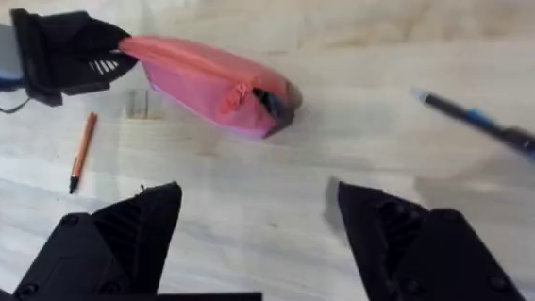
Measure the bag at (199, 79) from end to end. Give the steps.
Physical size ≈ 22.7 cm
Edge pixels: (120, 50), (294, 114)
Size in pixels = √((294 - 120)² + (114 - 50)²) = 185 px
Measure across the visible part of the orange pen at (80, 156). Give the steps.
Physical size ≈ 14.8 cm
Edge pixels: (70, 193), (93, 112)
Size in pixels = √((93 - 70)² + (193 - 112)²) = 84 px
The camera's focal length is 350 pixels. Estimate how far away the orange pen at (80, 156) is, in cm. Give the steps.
Distance from the camera = focal length · physical size / size in pixels = 350 · 14.8 / 84 = 61.7 cm
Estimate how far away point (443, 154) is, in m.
0.330
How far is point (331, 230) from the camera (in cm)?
37.9
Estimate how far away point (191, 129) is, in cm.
48.1
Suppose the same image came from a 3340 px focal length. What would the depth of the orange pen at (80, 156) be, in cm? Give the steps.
Distance from the camera = focal length · physical size / size in pixels = 3340 · 14.8 / 84 = 588.5 cm
